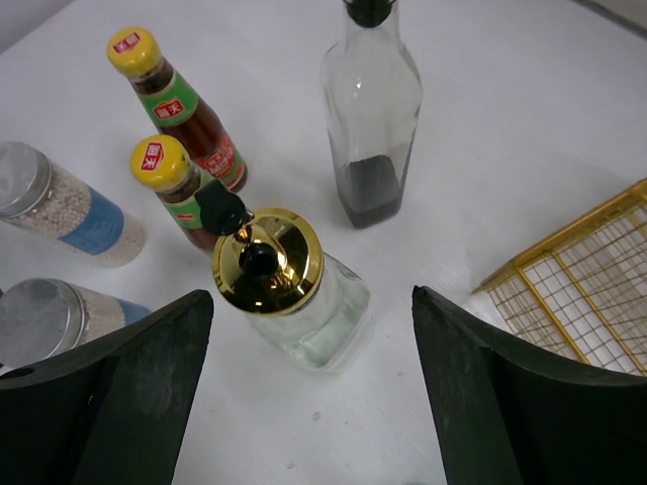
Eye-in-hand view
The left-right offset of the basket @ [569, 295] with respect to the end effector is twenty-three centimetres to the right.
The separation between the fingertips and the black cap @ [223, 211] measures seven centimetres.
The approach-axis offset between the TCP and the basket @ [569, 295] is eleven centimetres.
